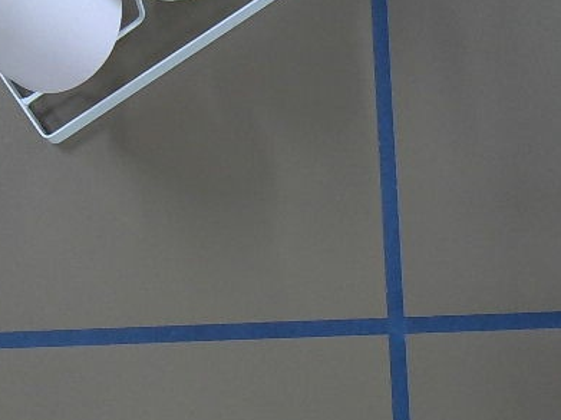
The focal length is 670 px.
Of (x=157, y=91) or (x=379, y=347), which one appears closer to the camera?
(x=379, y=347)

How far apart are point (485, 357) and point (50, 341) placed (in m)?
0.258

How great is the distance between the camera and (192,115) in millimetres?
416

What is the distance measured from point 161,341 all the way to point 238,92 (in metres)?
0.159

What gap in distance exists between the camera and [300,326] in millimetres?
392

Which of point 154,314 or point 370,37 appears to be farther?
point 370,37

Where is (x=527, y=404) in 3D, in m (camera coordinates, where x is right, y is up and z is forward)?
(0.144, -0.114, 0.382)

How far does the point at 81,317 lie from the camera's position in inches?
15.58

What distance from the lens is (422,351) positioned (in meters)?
0.388

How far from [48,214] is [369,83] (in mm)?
212

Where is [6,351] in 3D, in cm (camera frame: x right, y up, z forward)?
(-16.4, -8.5, 39.3)

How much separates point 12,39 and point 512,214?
0.287 m

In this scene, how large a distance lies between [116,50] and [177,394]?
0.214m

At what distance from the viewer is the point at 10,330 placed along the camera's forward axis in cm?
39.5

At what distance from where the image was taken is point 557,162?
406mm

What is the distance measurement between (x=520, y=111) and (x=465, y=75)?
39 millimetres

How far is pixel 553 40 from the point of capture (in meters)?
0.419

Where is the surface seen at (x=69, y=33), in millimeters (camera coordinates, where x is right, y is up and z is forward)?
(-96, 80, 310)

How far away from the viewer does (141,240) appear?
40.3cm

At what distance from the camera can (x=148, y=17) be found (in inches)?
16.70

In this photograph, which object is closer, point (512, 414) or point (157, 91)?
point (512, 414)
